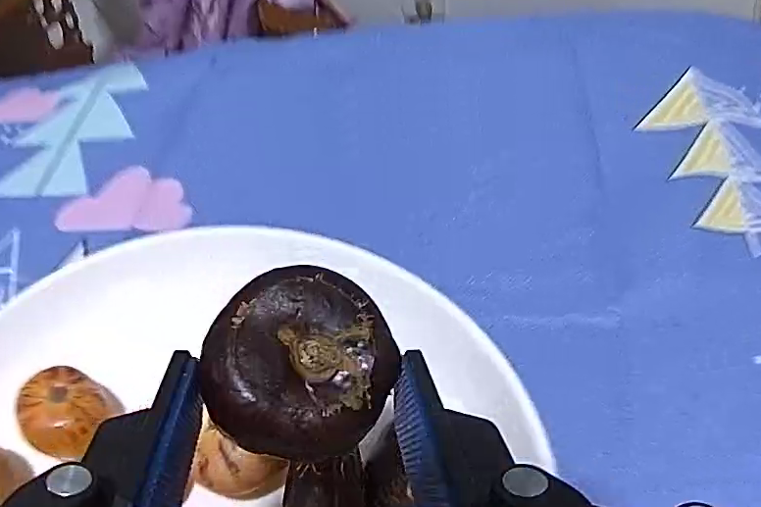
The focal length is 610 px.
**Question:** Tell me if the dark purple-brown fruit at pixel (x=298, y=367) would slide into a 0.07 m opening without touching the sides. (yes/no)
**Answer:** Yes

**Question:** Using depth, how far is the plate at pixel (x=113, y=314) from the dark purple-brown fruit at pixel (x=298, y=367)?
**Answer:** Approx. 16.4 cm

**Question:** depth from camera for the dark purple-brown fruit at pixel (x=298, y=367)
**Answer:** Approx. 11.4 cm

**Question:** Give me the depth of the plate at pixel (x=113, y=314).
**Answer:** Approx. 25.6 cm

